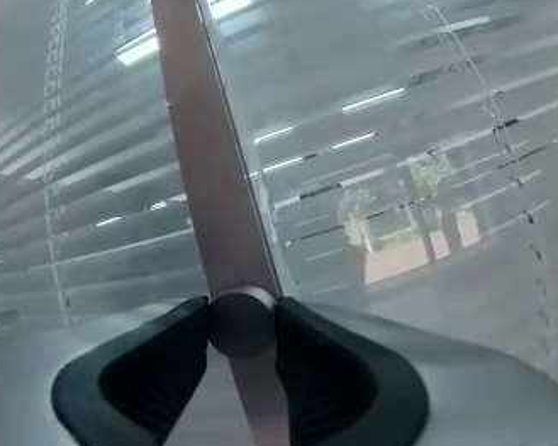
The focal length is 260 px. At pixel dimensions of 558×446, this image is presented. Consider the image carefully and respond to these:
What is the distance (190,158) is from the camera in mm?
111

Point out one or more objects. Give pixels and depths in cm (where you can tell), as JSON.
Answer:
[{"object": "small round metal knob", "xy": [241, 329], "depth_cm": 10.8}, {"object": "slats", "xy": [419, 206]}]

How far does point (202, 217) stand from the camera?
0.113 meters

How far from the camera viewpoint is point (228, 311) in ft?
0.352

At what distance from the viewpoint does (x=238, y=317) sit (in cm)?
10.8

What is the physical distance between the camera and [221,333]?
10.6 centimetres

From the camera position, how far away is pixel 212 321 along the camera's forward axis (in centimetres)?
10.5
